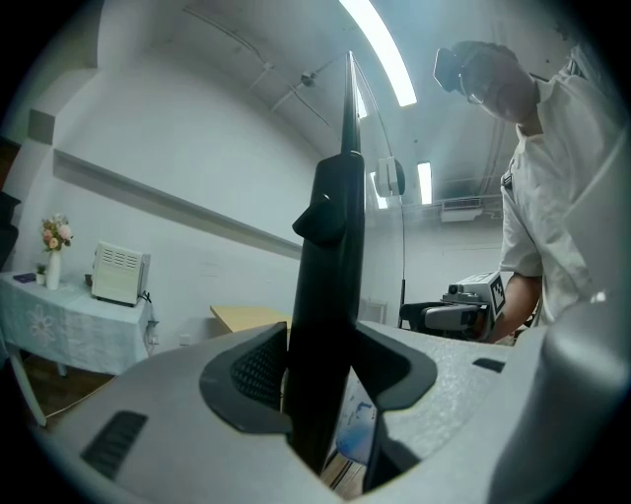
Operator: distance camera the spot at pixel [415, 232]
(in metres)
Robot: 3.81 meters
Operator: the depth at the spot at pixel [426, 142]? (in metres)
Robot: 1.86 meters
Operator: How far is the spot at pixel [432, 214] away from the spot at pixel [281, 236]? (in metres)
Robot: 4.28 meters
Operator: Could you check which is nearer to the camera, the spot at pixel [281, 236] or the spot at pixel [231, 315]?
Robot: the spot at pixel [231, 315]
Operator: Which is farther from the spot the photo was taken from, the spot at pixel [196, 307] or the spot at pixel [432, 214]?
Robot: the spot at pixel [432, 214]
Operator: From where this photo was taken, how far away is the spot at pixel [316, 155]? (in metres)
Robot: 2.26 meters
